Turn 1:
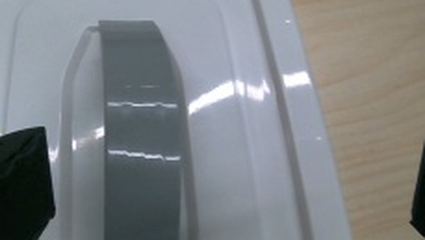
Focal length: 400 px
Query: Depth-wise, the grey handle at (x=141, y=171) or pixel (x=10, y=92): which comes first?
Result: the grey handle at (x=141, y=171)
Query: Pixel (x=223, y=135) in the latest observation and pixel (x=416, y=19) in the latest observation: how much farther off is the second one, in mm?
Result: 44 mm
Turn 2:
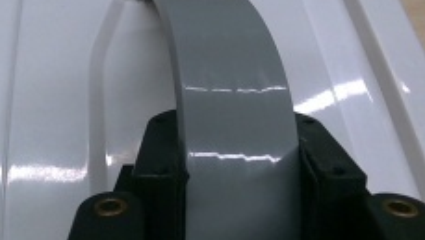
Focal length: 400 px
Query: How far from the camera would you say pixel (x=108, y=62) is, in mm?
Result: 146 mm
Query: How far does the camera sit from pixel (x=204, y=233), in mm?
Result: 79 mm
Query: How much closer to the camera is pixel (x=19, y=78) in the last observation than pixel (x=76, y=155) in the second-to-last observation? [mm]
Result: 31 mm
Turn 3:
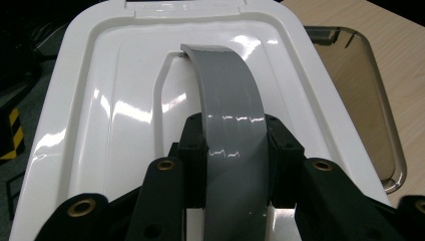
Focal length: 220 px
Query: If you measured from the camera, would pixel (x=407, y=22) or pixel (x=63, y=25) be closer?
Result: pixel (x=407, y=22)
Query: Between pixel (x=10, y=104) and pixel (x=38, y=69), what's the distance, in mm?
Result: 270 mm
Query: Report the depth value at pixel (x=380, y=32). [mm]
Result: 481 mm
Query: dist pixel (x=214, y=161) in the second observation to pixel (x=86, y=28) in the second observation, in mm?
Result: 95 mm
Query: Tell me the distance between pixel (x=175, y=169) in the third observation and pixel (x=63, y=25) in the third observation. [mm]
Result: 2119 mm
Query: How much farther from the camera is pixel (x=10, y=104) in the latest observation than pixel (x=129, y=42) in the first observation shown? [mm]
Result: 1170 mm
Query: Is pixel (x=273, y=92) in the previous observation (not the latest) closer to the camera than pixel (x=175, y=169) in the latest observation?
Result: no
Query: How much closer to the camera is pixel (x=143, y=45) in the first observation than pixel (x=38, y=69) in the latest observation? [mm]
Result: 1274 mm
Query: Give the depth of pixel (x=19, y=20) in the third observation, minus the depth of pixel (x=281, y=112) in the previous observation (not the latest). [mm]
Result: 1589 mm
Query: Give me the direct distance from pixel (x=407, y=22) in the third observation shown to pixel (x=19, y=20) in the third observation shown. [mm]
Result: 2336 mm
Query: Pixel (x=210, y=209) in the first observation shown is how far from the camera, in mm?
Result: 164 mm
